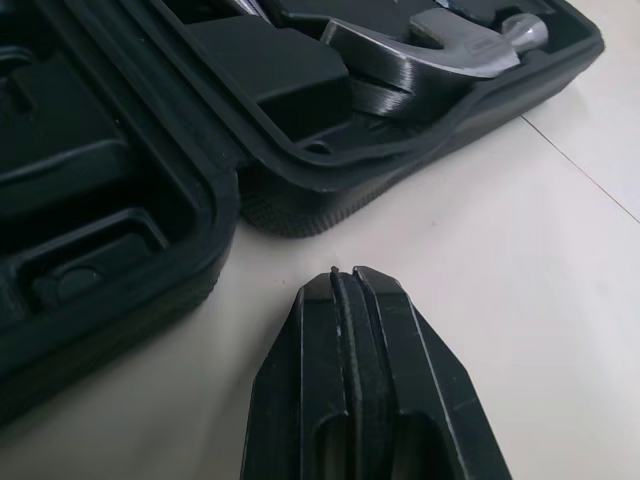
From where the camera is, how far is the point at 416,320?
68mm

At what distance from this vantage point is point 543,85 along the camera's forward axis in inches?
5.59

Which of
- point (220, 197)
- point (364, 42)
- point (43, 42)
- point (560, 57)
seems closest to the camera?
point (220, 197)

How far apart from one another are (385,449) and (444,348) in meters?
0.019

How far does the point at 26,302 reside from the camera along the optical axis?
0.072 metres

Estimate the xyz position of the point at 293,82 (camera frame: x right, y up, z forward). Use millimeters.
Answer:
(-7, 40, 100)

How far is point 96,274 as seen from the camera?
7.9 cm

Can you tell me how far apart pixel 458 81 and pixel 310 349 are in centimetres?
9.6

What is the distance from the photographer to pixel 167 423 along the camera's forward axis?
7.8cm

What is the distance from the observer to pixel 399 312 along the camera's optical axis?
0.069 metres

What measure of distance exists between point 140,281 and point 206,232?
13 millimetres

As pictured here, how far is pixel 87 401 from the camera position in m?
0.077

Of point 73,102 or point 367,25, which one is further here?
point 367,25

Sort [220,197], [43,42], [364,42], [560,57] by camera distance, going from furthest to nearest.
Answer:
[560,57], [364,42], [43,42], [220,197]

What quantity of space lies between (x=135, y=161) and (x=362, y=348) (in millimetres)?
59

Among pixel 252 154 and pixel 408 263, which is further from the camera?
pixel 408 263

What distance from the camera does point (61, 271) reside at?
0.079 metres

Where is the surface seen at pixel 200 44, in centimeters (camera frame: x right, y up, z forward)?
(-2.9, 4.7, 9.4)

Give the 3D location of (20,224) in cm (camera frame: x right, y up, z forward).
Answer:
(-5.6, 0.3, 7.4)

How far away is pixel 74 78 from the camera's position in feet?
0.280

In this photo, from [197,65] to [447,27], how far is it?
9.3 centimetres

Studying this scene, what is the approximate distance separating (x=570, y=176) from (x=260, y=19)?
5.50 inches
